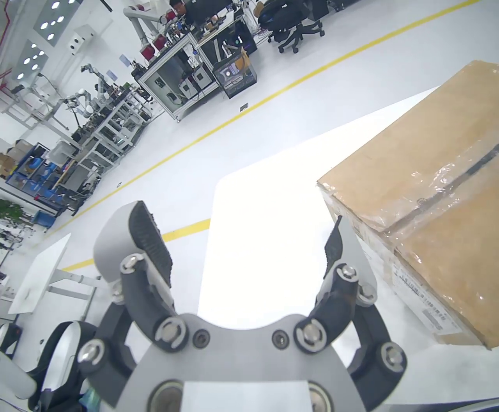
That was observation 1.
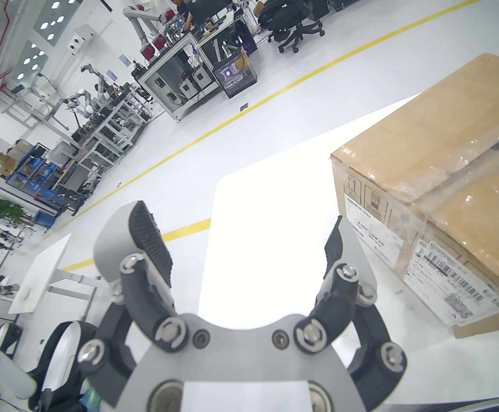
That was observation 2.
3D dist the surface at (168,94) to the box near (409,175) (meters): 3.75
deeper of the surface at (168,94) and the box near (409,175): surface at (168,94)
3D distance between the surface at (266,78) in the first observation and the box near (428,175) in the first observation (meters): 2.79
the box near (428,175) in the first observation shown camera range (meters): 0.20
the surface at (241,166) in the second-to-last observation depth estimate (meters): 1.72
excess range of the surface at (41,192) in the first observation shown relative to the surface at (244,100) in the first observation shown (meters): 1.84
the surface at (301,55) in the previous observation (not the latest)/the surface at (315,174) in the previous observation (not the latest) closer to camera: surface at (315,174) in the previous observation (not the latest)
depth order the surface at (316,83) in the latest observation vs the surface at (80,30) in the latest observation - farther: surface at (80,30) in the latest observation
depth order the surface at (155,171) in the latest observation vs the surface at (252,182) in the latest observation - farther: surface at (155,171) in the latest observation
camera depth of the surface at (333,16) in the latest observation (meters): 2.47
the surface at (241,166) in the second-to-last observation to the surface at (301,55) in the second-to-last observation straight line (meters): 1.81
